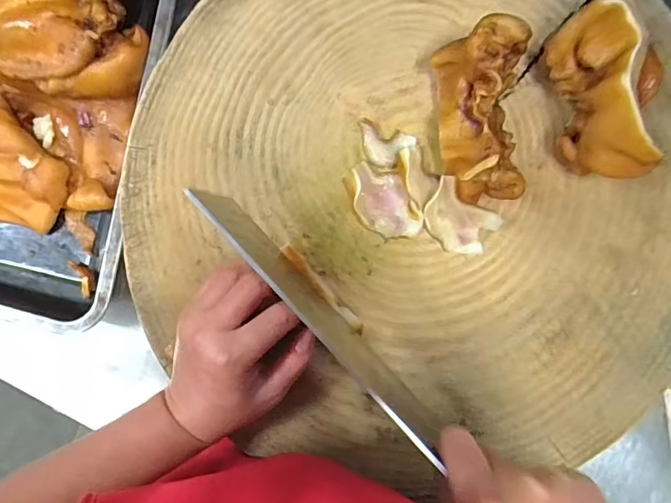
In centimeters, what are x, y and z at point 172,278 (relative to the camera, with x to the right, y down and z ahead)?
(-13.2, 2.3, 37.7)

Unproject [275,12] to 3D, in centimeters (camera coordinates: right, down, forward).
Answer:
(-4.9, -18.3, 39.2)

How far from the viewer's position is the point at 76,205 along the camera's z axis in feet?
1.444

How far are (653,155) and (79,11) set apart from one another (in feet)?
1.414

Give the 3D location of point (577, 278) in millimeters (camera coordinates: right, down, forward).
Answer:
(188, 24, 395)

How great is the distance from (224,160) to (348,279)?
0.136 metres

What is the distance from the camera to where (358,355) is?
0.370 meters

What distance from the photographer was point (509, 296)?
1.279 ft

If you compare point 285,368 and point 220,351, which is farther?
point 285,368

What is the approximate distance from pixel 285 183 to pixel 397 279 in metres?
0.117

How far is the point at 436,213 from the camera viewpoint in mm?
379

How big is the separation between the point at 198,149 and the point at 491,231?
23.8 cm

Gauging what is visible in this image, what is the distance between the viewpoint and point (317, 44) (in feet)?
1.291

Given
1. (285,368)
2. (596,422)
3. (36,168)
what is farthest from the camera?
(36,168)

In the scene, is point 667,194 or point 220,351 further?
point 667,194

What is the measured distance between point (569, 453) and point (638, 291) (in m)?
0.137

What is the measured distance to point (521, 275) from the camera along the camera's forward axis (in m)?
0.392

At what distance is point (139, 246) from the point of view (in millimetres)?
376

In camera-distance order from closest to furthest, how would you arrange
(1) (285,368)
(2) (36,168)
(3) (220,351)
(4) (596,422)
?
(3) (220,351), (1) (285,368), (4) (596,422), (2) (36,168)

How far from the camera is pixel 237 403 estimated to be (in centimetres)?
29.6

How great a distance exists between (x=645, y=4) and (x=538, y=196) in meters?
0.158

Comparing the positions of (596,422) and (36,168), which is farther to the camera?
(36,168)

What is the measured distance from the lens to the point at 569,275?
15.54 inches
